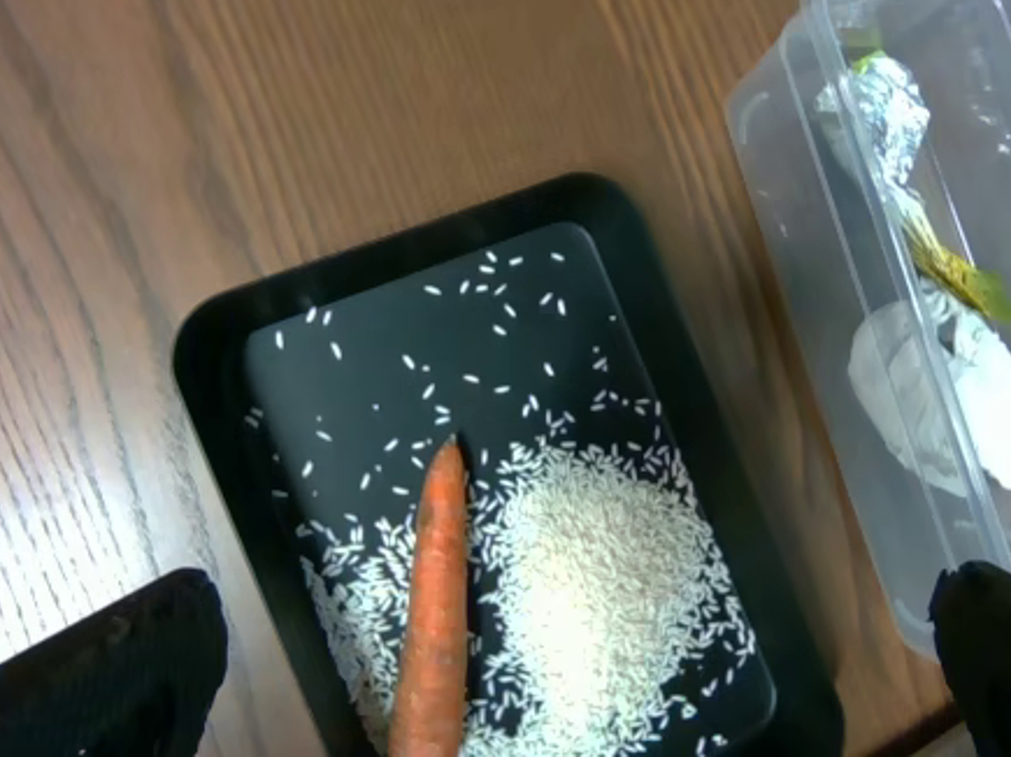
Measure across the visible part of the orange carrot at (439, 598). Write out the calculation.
Actual size ~ 2.2 cm
Edge pixels: (410, 594), (465, 602)
Size in the image = sqrt((465 - 410)**2 + (602 - 594)**2) = 56 px
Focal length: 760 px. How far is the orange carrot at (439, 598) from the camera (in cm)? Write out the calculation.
Depth = focal length * actual size / size in the image = 760 * 2.2 / 56 = 29.9 cm
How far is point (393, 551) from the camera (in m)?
0.311
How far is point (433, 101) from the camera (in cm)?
33.6
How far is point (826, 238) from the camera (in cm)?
31.8
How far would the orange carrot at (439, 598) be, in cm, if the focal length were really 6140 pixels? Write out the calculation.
Depth = focal length * actual size / size in the image = 6140 * 2.2 / 56 = 241.2 cm
